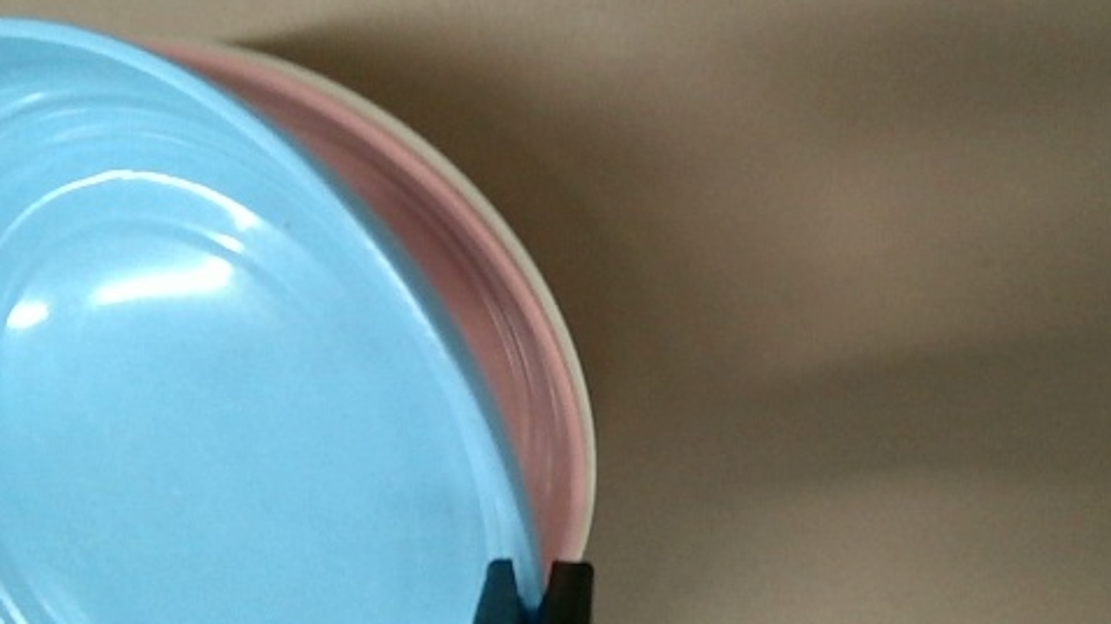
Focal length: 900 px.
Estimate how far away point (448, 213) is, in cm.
19.7
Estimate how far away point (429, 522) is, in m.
0.173
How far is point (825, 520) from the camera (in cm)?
23.7
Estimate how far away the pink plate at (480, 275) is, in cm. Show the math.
Real size ≈ 12.8 cm
Edge pixels: (268, 57), (596, 492)
Apparent size = √((596 - 268)² + (492 - 57)²) = 545 px
Distance = focal length · real size / apparent size = 900 · 12.8 / 545 = 21.1 cm
